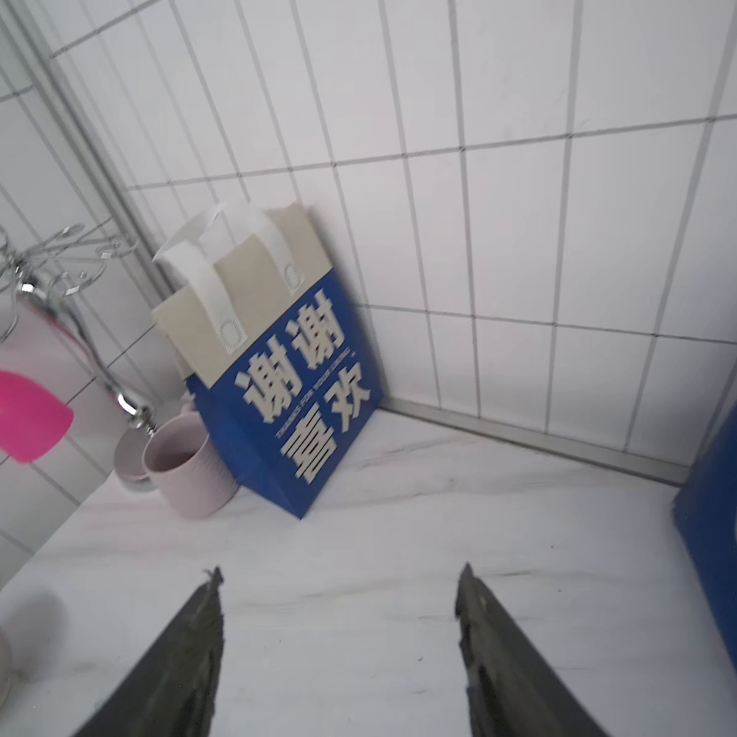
### Is the claim 'the pink mug is not on the left side of the photo' correct?
No.

### With y measured upward from the image's bottom edge, is the y of the pink mug greater than the y of the white handle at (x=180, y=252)?
No.

### If someone wants the gripper to back off from the pink mug, which way, right or left, should they move it in the camera's view?
Right.

